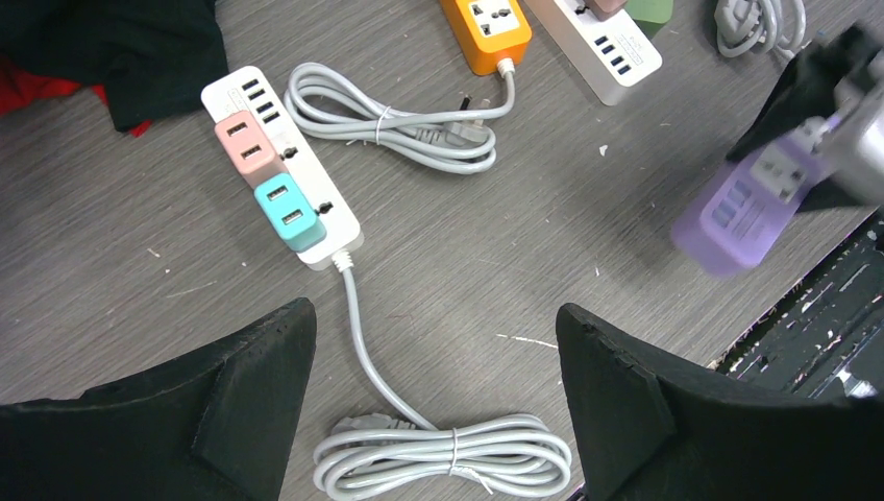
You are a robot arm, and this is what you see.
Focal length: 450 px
If the robot picked up the white plastic power strip @ (241, 93), it would carry it to the purple power strip @ (732, 223) by moving it to the right in the frame.
The purple power strip @ (732, 223) is the target; the vertical direction the white plastic power strip @ (241, 93) needs to travel in the image is down.
The horizontal direction the purple power strip @ (732, 223) must move in the image to reach the teal plug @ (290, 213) is left.
